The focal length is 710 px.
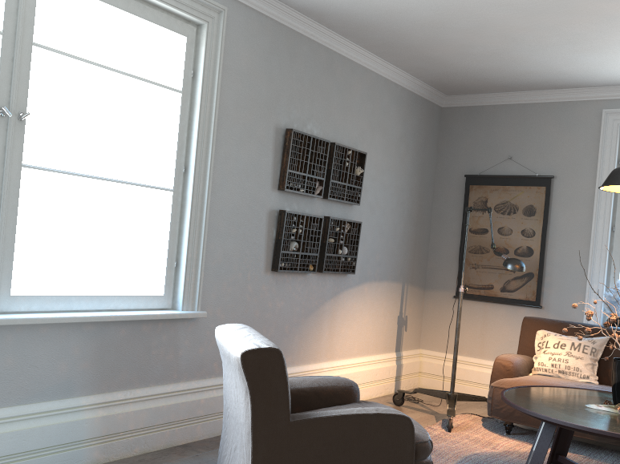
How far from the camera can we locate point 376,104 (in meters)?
5.79

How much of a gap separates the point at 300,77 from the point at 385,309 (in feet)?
7.36

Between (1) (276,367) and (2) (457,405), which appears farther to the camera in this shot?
(2) (457,405)

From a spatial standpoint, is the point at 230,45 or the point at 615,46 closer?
the point at 230,45

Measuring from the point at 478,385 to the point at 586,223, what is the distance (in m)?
1.68

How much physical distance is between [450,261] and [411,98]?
5.05ft

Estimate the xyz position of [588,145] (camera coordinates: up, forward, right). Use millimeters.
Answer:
(720, 6064, 2316)

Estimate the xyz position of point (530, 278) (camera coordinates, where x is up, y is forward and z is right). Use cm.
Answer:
(-40, 620, 189)

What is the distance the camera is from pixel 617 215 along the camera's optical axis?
233 inches

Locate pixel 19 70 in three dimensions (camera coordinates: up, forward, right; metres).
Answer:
(0.73, 3.16, -1.31)

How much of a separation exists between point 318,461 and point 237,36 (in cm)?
262

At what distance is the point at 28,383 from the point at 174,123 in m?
1.71

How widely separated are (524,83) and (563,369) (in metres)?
2.40

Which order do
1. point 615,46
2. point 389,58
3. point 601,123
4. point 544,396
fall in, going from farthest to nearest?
point 601,123
point 389,58
point 615,46
point 544,396

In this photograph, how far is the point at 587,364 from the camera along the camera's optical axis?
5.14m

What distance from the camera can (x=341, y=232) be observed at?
5.32 meters

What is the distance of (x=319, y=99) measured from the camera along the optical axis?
5104mm

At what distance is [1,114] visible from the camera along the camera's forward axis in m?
3.10

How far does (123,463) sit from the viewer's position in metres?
3.61

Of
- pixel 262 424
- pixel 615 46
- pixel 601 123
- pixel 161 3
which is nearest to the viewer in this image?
pixel 262 424

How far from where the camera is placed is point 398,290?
249 inches

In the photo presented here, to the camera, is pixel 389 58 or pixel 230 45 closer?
pixel 230 45

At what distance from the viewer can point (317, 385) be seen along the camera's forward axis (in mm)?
3523
